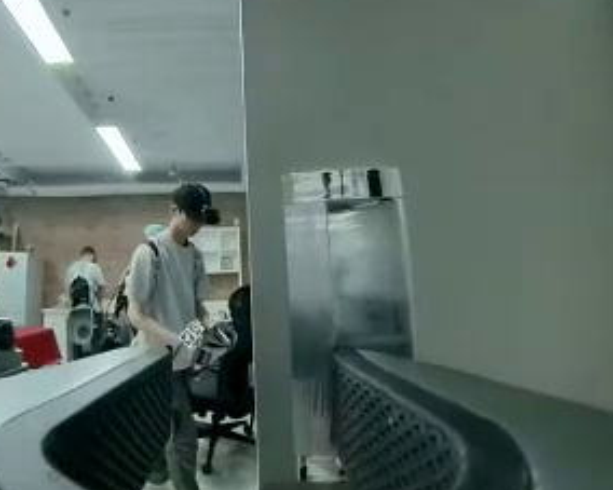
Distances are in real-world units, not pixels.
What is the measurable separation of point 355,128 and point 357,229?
0.03 m

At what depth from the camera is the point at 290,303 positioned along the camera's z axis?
10.5cm

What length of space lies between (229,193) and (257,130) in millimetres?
4672

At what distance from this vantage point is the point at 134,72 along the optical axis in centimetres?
220.2

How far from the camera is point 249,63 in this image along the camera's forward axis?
0.342 ft

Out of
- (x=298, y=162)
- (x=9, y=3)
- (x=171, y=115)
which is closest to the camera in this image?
(x=298, y=162)

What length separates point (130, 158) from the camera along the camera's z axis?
10.026 feet

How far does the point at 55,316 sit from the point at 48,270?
0.82 metres

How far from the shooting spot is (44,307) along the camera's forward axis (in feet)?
12.29

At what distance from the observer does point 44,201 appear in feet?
12.29

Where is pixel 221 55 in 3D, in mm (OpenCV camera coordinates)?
(-629, -1462, 2186)

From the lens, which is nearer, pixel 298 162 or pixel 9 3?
pixel 298 162

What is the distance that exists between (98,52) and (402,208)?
2.76 meters

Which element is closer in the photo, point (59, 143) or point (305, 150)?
point (305, 150)

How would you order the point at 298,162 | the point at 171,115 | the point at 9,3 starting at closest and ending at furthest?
the point at 298,162
the point at 9,3
the point at 171,115

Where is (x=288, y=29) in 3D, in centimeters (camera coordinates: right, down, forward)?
(-0.5, -7.8, 10.3)

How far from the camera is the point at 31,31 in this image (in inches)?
44.56

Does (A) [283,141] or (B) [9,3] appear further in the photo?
(B) [9,3]

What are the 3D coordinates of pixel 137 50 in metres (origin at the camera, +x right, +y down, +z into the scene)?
(-1.247, -1.446, 1.955)

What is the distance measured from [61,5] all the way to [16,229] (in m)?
3.76

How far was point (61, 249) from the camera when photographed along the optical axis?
3.83 meters

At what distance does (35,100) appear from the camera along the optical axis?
2.19 m

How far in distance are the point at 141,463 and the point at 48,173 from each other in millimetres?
5163
